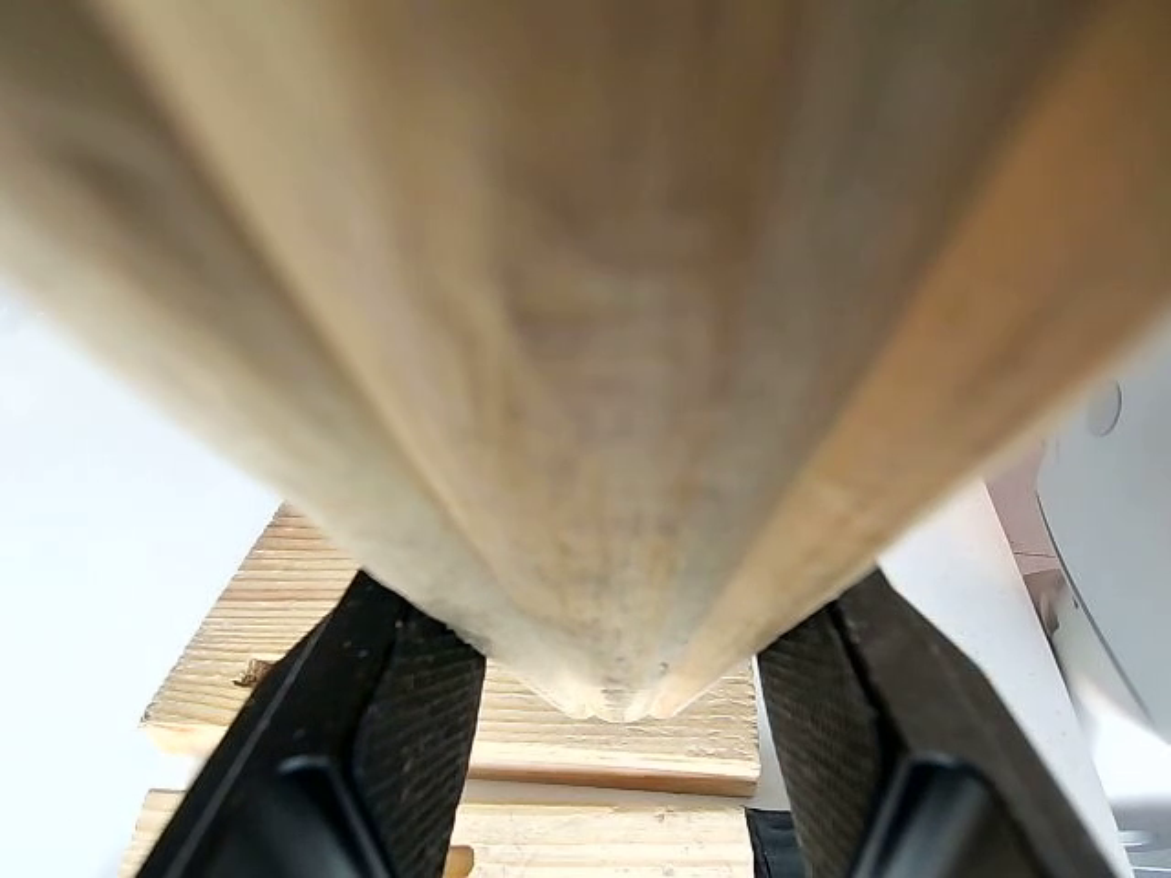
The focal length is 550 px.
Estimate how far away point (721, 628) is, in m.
0.068
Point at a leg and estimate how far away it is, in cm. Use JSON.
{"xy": [604, 310], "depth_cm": 3.8}
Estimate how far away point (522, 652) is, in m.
0.075
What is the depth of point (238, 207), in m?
0.036
